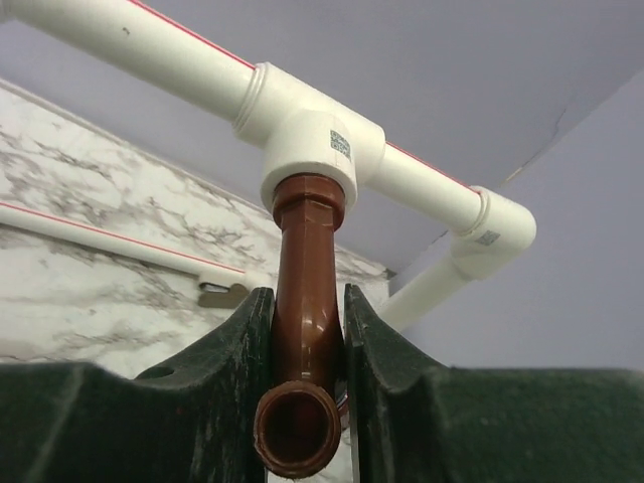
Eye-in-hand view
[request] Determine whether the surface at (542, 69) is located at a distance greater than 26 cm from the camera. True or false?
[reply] True
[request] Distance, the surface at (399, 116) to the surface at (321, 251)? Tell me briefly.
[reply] Straight line: 51.0 cm.
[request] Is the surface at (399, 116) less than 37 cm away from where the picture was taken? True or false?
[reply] False
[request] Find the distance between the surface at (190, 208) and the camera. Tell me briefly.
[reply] Somewhere near 61.9 cm.
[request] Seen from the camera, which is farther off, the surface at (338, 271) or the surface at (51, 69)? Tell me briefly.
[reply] Looks like the surface at (338, 271).
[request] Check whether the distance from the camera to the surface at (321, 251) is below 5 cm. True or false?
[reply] False
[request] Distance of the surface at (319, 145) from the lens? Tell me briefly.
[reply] Looks like 14.3 cm.
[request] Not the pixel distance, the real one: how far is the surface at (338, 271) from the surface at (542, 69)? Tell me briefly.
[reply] It comes to 44.3 cm.
